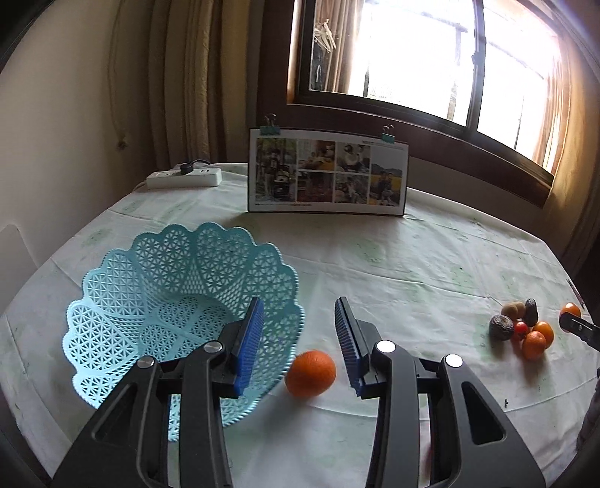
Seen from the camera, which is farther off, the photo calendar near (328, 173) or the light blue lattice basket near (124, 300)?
The photo calendar
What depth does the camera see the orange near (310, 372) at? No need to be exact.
137 mm
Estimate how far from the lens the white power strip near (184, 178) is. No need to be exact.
455 mm
